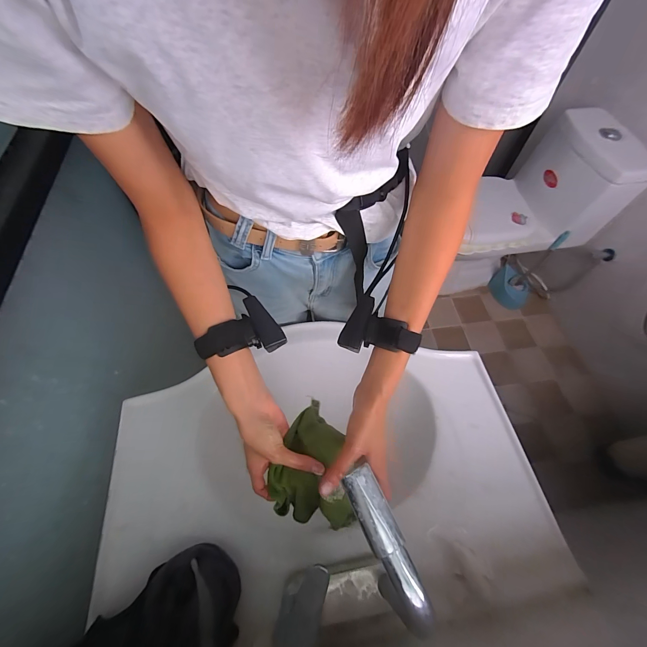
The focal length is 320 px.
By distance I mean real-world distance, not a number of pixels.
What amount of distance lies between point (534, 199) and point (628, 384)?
866 mm

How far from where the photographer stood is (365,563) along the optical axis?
365 millimetres

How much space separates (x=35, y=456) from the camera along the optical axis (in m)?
0.375

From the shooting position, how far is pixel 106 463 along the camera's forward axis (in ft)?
1.574

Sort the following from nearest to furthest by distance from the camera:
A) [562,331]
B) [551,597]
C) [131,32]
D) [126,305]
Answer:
[131,32] → [551,597] → [126,305] → [562,331]

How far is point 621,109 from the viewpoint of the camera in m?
1.103

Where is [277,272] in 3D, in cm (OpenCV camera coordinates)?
(-6.3, -7.0, 43.5)

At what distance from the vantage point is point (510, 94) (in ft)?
0.723

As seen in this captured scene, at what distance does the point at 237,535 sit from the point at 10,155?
0.561 m

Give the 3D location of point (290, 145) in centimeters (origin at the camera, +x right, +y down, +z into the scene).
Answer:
(-2.3, -12.2, 21.5)

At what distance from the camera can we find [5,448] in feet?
1.119

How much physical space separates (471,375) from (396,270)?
0.296m

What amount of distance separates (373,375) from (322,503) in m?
0.162

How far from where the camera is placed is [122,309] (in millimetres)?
572

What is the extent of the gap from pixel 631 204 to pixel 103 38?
1.580 meters

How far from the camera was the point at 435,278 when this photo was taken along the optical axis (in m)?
0.342

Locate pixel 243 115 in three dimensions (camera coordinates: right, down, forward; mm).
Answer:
(-50, -129, 195)

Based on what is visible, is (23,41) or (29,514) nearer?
(23,41)

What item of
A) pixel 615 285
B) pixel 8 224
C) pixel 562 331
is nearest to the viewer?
pixel 8 224

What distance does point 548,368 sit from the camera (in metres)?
1.404

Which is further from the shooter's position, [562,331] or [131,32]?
[562,331]

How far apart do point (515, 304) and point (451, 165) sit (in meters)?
1.406
